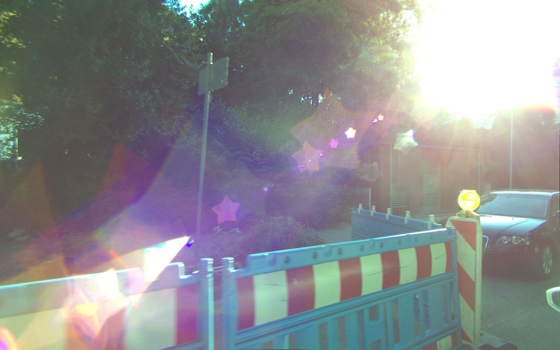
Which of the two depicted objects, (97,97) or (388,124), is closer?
(97,97)

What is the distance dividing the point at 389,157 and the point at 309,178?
158 inches

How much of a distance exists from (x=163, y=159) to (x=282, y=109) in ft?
13.3

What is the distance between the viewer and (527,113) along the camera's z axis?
58.2ft

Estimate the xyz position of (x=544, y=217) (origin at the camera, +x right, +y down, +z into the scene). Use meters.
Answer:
(4.57, 0.68, 5.01)

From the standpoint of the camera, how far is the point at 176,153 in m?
7.96

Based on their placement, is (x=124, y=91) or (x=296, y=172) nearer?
(x=124, y=91)

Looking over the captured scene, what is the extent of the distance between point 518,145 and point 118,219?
68.2 feet

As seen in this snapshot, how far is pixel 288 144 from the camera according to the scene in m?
8.59

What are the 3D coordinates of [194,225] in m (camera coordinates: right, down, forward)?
(-2.32, 1.23, 7.63)

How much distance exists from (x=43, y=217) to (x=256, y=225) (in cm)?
491

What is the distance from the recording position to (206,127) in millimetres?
9277

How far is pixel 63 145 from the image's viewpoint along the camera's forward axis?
7.00 meters

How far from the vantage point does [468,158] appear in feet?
47.9

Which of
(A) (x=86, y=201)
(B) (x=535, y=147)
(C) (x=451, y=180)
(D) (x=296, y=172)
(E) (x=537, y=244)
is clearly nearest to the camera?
(E) (x=537, y=244)

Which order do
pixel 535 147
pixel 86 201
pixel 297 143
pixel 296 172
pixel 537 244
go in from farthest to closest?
pixel 535 147, pixel 297 143, pixel 296 172, pixel 86 201, pixel 537 244

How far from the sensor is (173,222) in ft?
24.4

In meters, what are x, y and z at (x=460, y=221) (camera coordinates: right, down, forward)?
(1.64, 0.39, 2.64)

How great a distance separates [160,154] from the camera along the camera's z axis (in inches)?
315

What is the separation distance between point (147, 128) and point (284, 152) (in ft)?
11.8

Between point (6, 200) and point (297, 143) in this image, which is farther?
point (297, 143)

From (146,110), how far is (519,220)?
8.07 meters

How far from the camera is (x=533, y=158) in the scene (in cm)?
1683
